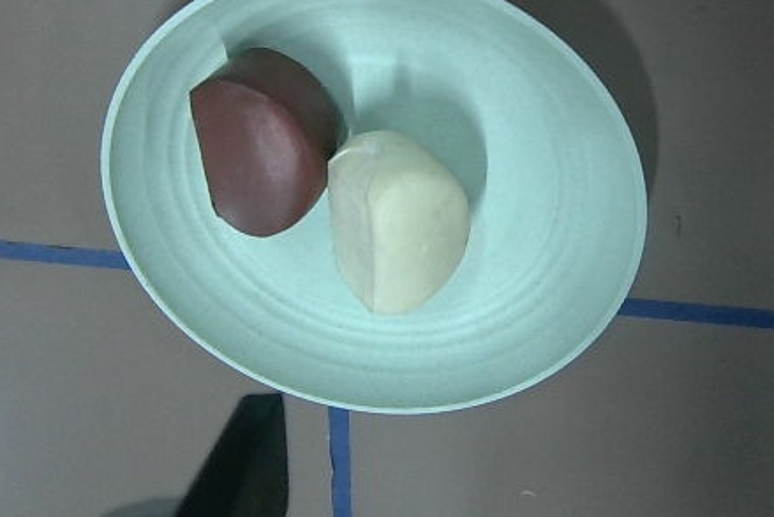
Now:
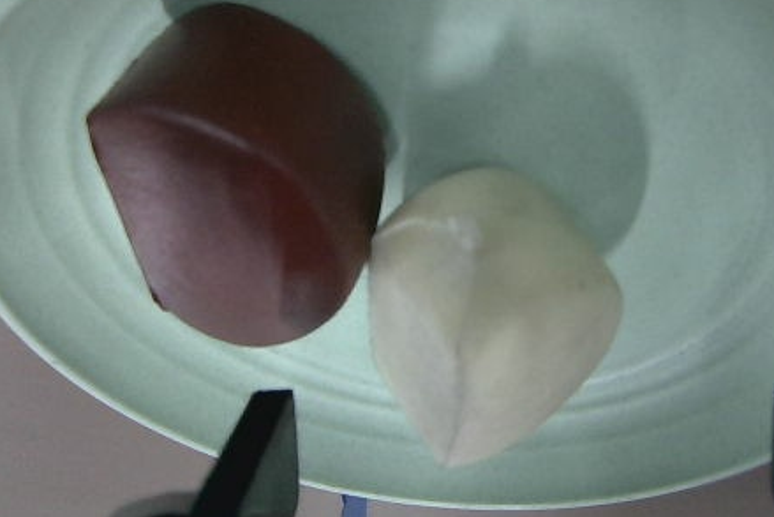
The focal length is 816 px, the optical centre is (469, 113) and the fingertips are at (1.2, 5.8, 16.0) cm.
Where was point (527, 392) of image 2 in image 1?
[408, 239]
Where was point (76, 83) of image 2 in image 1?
[177, 100]
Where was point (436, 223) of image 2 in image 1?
[358, 148]
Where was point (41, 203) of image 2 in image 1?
[150, 177]
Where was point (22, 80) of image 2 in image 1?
[152, 96]
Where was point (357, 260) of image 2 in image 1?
[320, 173]
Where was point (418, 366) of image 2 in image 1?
[354, 235]
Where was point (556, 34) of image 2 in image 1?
[423, 58]
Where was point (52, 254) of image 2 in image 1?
[151, 213]
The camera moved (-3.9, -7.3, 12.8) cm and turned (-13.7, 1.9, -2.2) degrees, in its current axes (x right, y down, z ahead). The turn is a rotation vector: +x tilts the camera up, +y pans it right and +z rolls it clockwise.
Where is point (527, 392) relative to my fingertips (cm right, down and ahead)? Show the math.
Same point in image 1: (408, 239)
Lens distortion: small
With the camera's turn undone = (408, 239) rotated by (13.7, -1.9, 2.2) degrees = (380, 40)
Parallax in y = 40 − 392 = -352 px
Pixels from centre = 40 − 113 = -73 px
Depth = (focal length × move down − pixels from centre × move ahead) ÷ parallax = (816 × (-7.3) − (-73) × 12.8) ÷ (-352) = (-5956.8 − (-934.4)) ÷ (-352) = -5022.4 ÷ (-352) = 14.3 cm
Right of the camera = (x − centre x) × depth ÷ focal length = (527 − 469) × 14.3 ÷ 816 = 1.0 cm
Down from the camera = (y − centre y) × depth ÷ focal length = (392 − 113) × 14.3 ÷ 816 = 4.9 cm
Offset = (right, down, depth) − fingertips = (1.0, 4.9, 14.3) − (1.2, 5.8, 16.0) = (-0.2, -0.9, -1.7) cm
Is that point where the fingertips would close? maybe
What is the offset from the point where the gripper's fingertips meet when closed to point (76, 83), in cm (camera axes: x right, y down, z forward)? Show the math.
Same point in image 1: (177, 100)
Lens distortion: small
With the camera's turn undone = (177, 100) rotated by (13.7, -1.9, 2.2) degrees = (140, -114)
Parallax in y = -114 − 83 = -197 px
Pixels from centre = -114 − 113 = -227 px
Depth = (focal length × move down − pixels from centre × move ahead) ÷ parallax = (816 × (-7.3) − (-227) × 12.8) ÷ (-197) = (-5956.8 − (-2905.6)) ÷ (-197) = -3051.2 ÷ (-197) = 15.5 cm
Right of the camera = (x − centre x) × depth ÷ focal length = (76 − 469) × 15.5 ÷ 816 = -7.5 cm
Down from the camera = (y − centre y) × depth ÷ focal length = (83 − 113) × 15.5 ÷ 816 = -0.6 cm
Offset = (right, down, depth) − fingertips = (-7.5, -0.6, 15.5) − (1.2, 5.8, 16.0) = (-8.7, -6.4, -0.5) cm
Is that point where the fingertips would close? no
